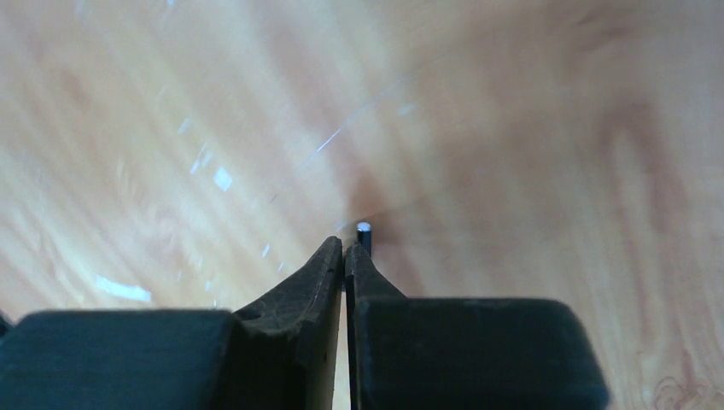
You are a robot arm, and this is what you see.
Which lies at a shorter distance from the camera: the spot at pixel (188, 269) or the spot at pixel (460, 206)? The spot at pixel (460, 206).
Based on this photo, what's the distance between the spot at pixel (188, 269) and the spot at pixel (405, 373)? 18.4 centimetres.
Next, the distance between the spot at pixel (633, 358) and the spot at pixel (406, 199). 12.6 centimetres.
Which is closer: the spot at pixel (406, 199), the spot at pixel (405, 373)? The spot at pixel (405, 373).
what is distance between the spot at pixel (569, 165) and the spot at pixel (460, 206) 4.0 centimetres.
